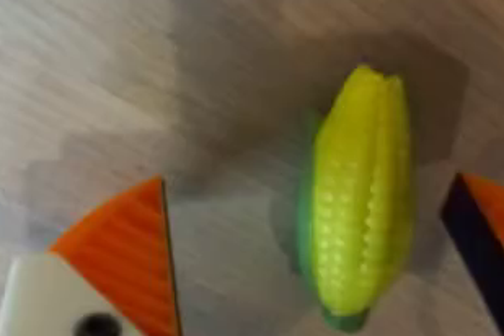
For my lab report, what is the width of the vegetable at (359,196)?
Approx. 3.7 cm.
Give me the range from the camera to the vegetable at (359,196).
Approx. 18.5 cm.
